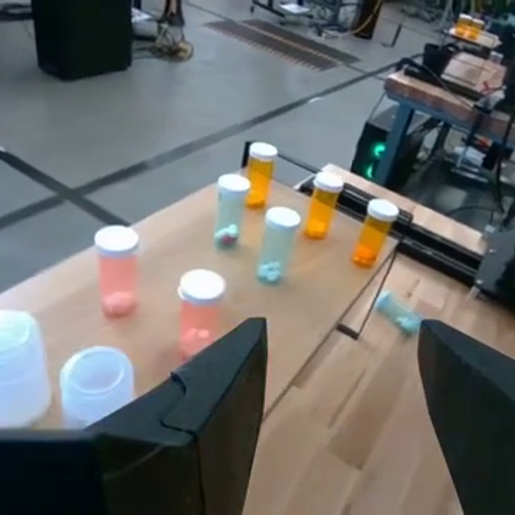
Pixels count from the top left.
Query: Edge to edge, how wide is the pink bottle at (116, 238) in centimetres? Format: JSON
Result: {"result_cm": 2.2}
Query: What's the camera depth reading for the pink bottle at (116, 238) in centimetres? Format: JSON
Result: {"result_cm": 29.1}
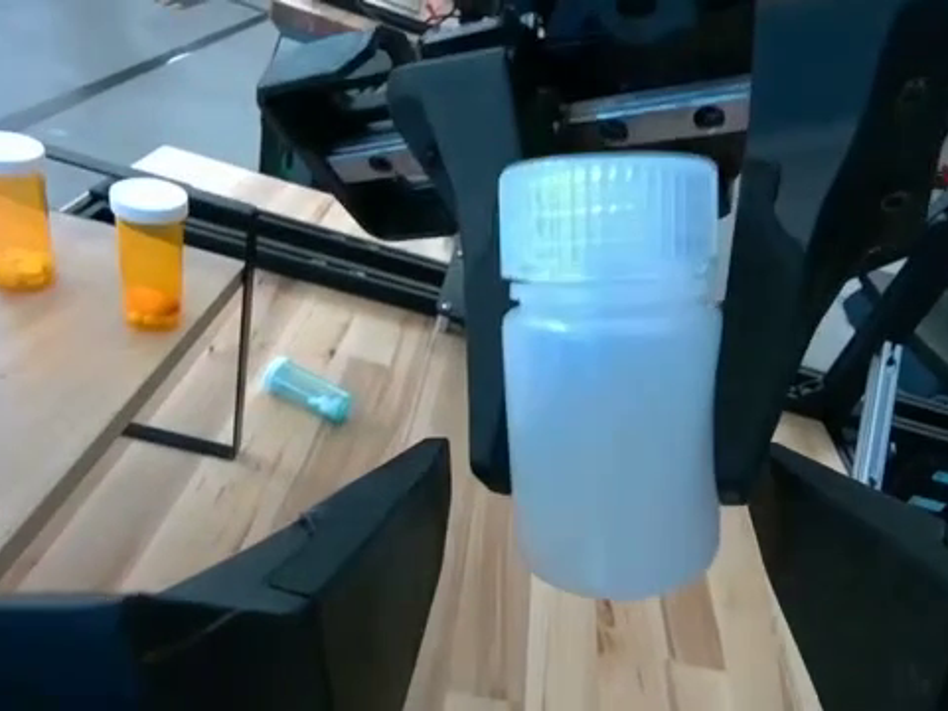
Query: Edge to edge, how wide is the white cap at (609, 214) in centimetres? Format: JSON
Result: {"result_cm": 1.6}
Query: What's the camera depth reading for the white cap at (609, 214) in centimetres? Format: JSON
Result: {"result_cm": 8.6}
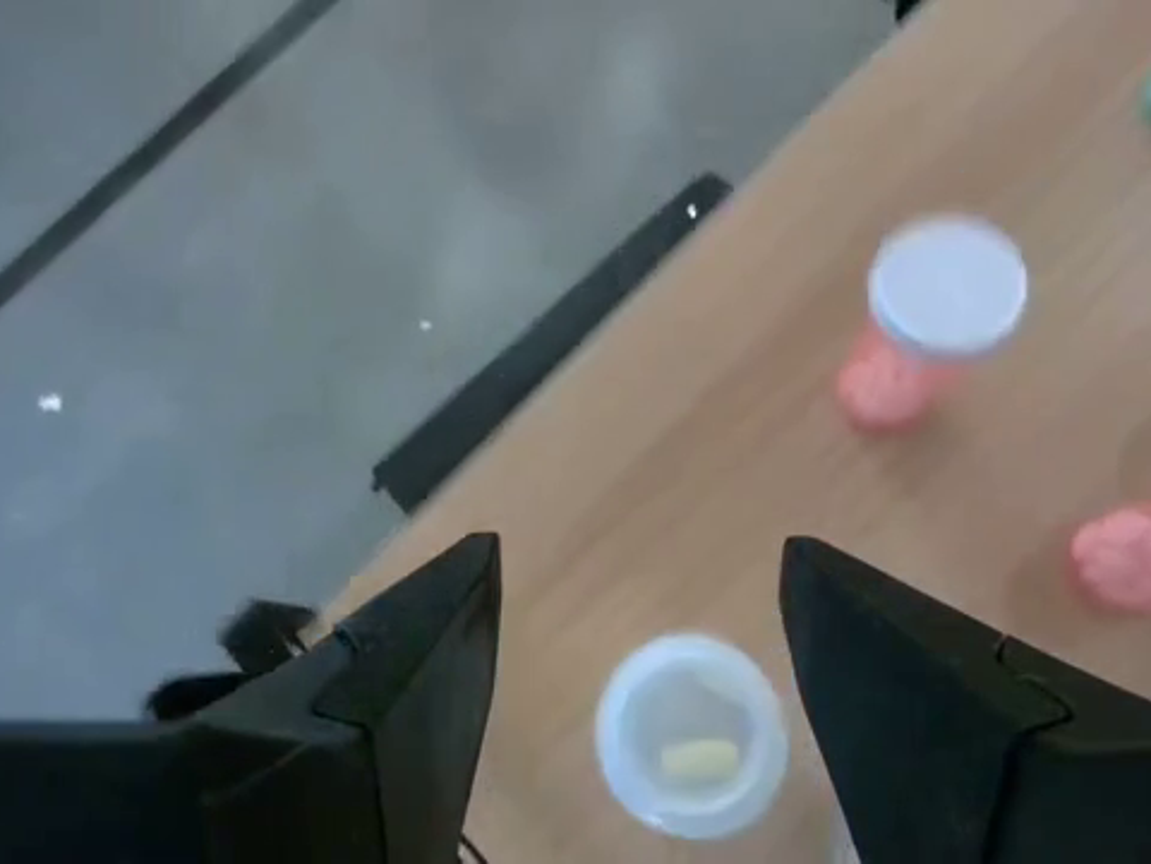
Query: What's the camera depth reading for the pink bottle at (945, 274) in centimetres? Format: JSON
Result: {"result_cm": 13.8}
